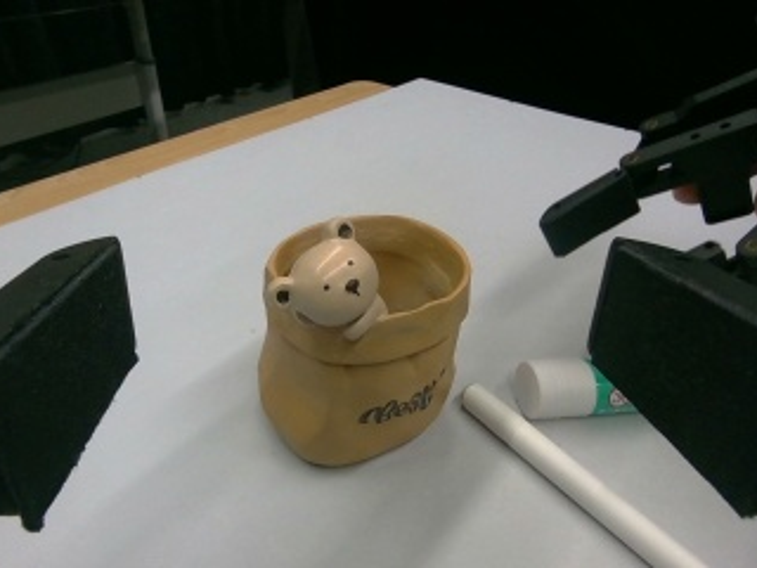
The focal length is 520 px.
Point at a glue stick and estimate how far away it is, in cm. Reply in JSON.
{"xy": [561, 389], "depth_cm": 21.9}
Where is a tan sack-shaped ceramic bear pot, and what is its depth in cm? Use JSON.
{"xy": [353, 389], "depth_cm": 18.5}
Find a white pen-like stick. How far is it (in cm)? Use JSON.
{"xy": [646, 538], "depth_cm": 18.0}
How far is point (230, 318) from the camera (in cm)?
28.9
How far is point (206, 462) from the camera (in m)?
0.216
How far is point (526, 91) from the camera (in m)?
0.991
